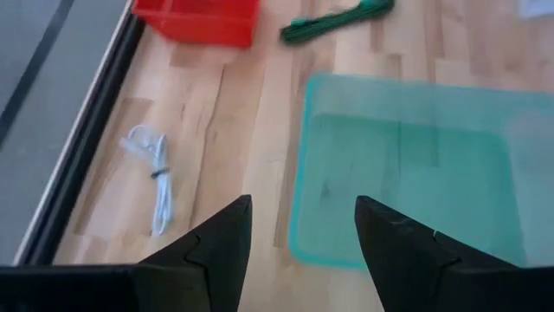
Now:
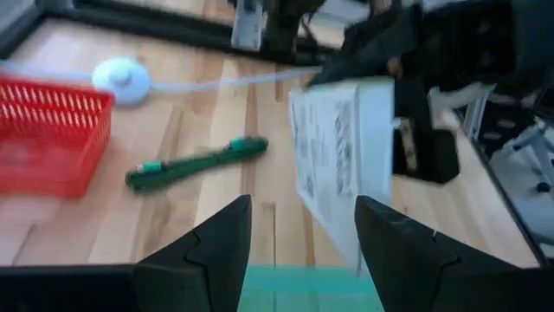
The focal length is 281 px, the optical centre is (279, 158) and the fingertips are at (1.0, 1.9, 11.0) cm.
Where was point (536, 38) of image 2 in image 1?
out of view
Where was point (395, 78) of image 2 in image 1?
out of view
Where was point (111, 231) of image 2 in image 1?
[274, 72]
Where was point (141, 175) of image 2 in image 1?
[290, 29]
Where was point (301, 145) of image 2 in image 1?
out of view
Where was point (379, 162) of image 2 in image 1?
out of view
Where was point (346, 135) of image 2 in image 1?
out of view
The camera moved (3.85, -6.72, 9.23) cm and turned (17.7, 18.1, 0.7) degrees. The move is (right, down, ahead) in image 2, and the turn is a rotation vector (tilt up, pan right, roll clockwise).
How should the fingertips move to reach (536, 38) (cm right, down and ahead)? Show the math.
Match in image 1: out of view, so can't triangulate
Depth by eye ≈ 14.6 cm
Right of the camera ≈ 13.5 cm
Down from the camera ≈ -6.3 cm
Offset = (right, down, depth) − fingertips = (13.5, -6.3, 14.6) − (1.0, 1.9, 11.0) = (12.5, -8.2, 3.6) cm
Would the fingertips close on that exact spot? no
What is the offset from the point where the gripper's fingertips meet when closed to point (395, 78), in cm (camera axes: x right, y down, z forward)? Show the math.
Match in image 1: out of view, so can't triangulate
Depth by eye ≈ 18.6 cm
Right of the camera = (x − centre x) × depth / focal length = (395 − 279) × 18.6 / 281 = 7.7 cm
Down from the camera = (y − centre y) × depth / focal length = (78 − 158) × 18.6 / 281 = -5.3 cm
Offset = (right, down, depth) − fingertips = (7.7, -5.3, 18.6) − (1.0, 1.9, 11.0) = (6.7, -7.2, 7.6) cm
Would the fingertips close on that exact spot? no
